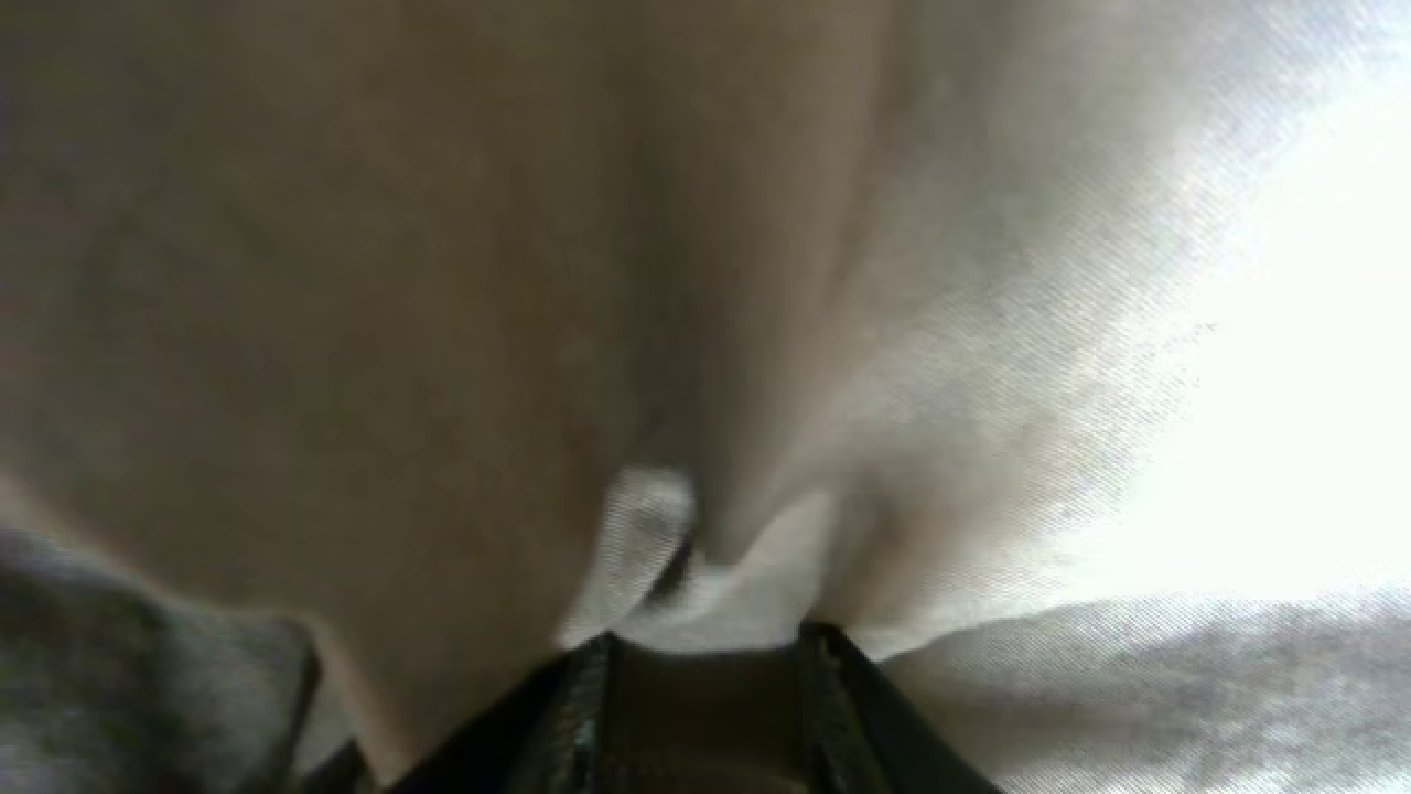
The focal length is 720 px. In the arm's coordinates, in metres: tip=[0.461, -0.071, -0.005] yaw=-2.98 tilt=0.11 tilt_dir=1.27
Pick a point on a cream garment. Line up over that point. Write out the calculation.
Cream garment: at (905, 283)
Going straight down, the gripper lands at: (702, 640)
Error right in the image ≈ 0.021 m
Error up in the image ≈ 0.049 m
Image right, in the arm's axes = (cos(yaw), sin(yaw)) = (cos(-2.98), sin(-2.98)) = (-0.987, -0.161)
Image up, in the arm's axes = (-sin(yaw), cos(yaw)) = (0.161, -0.987)
Move = error right × image right + error up × image up = 0.021 × (-0.987, -0.161) + 0.049 × (0.161, -0.987) = (-0.013, -0.052) m
Target = tip + move = (0.461, -0.071) + (-0.013, -0.052) = (0.448, -0.123) m
Distance to move = √((-0.013)² + (-0.052)²) = 0.054 m
Lined up to begin with (within 0.02 m)? 0.054 ≥ 0.02, so no
